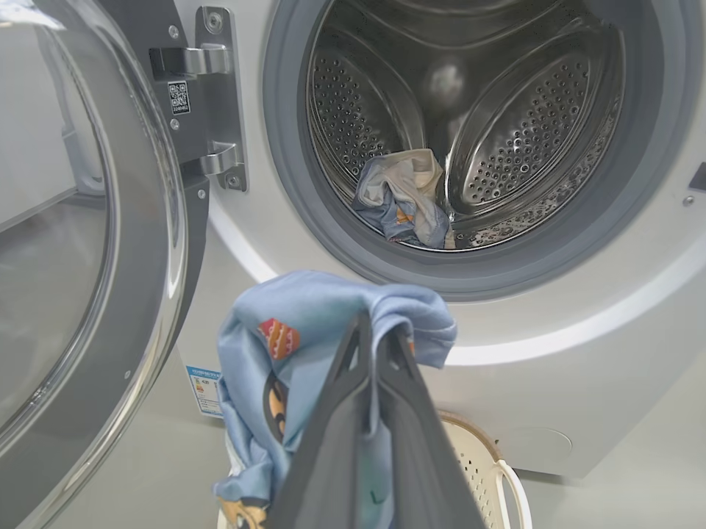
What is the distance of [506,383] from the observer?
0.43 metres

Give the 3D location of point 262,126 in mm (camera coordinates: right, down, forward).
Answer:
(-77, -119, 317)

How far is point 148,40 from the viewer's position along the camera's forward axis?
0.735 feet

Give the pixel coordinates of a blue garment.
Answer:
(308, 309)

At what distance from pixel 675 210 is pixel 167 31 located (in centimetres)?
42.1

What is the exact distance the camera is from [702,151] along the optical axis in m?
0.27

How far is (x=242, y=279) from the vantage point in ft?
1.30

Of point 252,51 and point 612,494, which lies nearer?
point 252,51

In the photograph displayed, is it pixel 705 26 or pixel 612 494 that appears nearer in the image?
pixel 705 26

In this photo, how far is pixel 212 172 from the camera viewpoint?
0.31 m

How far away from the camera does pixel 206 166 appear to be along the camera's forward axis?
1.006 feet

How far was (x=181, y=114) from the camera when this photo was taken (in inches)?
10.24

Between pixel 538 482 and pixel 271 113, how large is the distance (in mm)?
644

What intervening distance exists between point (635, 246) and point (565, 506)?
446mm

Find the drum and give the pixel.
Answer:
(530, 125)

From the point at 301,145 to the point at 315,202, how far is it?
55 millimetres

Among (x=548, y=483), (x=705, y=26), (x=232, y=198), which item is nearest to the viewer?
(x=705, y=26)

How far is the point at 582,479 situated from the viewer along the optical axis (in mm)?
561

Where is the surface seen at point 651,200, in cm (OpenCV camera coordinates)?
(26.5, -5.7, 30.4)
